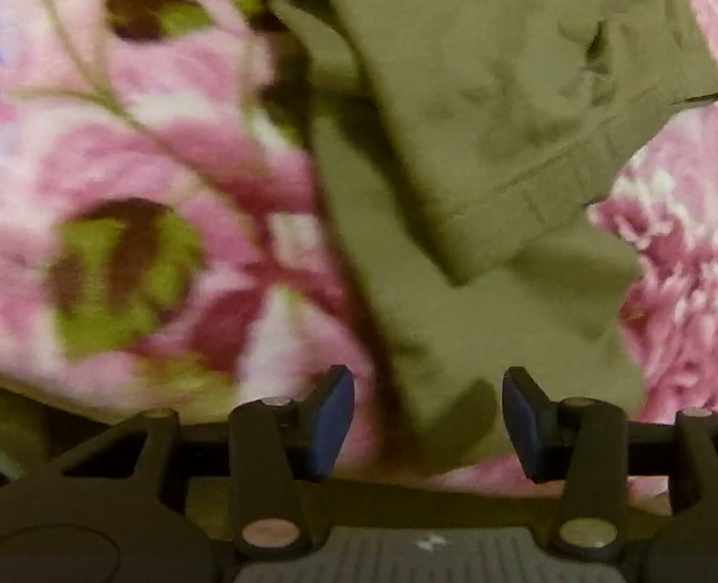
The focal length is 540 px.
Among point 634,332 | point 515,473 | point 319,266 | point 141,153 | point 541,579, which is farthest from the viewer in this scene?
point 634,332

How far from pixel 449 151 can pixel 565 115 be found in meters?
0.05

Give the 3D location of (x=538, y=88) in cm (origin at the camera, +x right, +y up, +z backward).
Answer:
(6.4, 7.4, -17.9)

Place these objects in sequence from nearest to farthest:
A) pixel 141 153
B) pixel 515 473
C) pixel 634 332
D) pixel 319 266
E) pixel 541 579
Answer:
pixel 541 579 < pixel 141 153 < pixel 319 266 < pixel 515 473 < pixel 634 332

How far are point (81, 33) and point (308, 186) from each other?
9.6 cm

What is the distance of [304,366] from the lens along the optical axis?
6.83 inches

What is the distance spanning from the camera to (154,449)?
3.34 inches

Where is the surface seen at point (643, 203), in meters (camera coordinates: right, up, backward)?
(0.152, 0.046, -0.259)

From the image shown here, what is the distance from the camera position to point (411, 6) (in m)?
0.16

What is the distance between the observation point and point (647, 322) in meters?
0.25

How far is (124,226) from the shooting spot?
15.2 centimetres

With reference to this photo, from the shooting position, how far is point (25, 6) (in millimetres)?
139

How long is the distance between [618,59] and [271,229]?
0.17 metres

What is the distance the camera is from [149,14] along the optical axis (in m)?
0.16

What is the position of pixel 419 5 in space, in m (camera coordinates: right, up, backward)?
(0.018, 0.096, -0.164)

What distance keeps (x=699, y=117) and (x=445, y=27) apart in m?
0.24

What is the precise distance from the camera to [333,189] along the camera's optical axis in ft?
0.56

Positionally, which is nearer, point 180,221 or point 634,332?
point 180,221

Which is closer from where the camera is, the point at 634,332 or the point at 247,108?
the point at 247,108

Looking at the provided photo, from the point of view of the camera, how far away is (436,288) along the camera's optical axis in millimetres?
176

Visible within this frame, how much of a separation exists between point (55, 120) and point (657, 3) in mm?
296

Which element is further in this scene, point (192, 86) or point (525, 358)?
point (525, 358)

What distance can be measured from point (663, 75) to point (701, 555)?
10.58 inches
